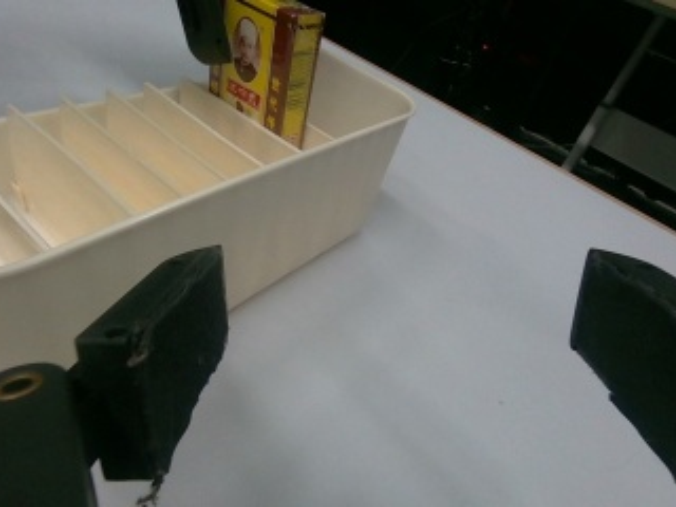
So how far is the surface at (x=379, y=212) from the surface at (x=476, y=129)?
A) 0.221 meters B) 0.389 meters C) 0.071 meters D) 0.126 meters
A)
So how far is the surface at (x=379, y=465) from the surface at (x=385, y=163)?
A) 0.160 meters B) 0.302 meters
A)
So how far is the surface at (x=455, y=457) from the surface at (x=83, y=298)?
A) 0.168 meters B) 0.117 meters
A)
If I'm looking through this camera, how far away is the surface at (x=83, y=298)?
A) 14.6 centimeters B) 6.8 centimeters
A)
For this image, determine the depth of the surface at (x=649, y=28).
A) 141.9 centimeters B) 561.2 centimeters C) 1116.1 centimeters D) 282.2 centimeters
A)
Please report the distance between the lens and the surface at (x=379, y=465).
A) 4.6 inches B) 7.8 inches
B)
